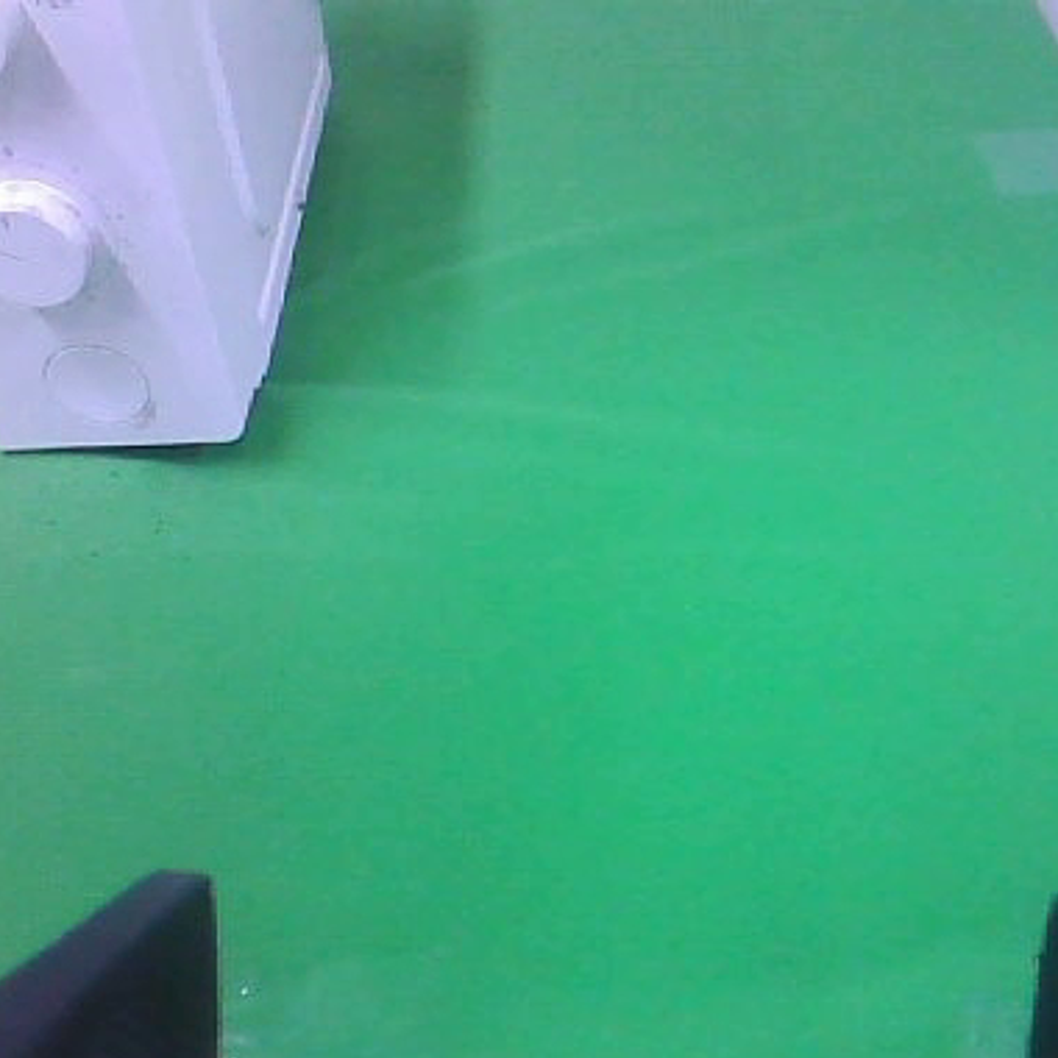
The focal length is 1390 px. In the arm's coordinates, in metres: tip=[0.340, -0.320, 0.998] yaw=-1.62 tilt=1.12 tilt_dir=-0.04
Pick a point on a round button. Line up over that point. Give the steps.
Round button: at (32, 243)
Where the gripper would land: below the picture
Offset right in the picture ≈ -0.184 m
Offset up in the picture ≈ 0.323 m
Picture right, in the arm's axes = (cos(yaw), sin(yaw)) = (cos(-1.62), sin(-1.62)) = (-0.049, -0.999)
Picture up, in the arm's axes = (-sin(yaw), cos(yaw)) = (0.999, -0.049)
Move = offset right × picture right + offset up × picture up = -0.184 × (-0.049, -0.999) + 0.323 × (0.999, -0.049) = (0.332, 0.168) m
Goal = tip + move = (0.340, -0.320) + (0.332, 0.168) = (0.672, -0.152) m
Distance to move = √(0.332² + 0.168²) = 0.372 m
Lined up already (within 0.02 m)? 0.372 ≥ 0.02, so no
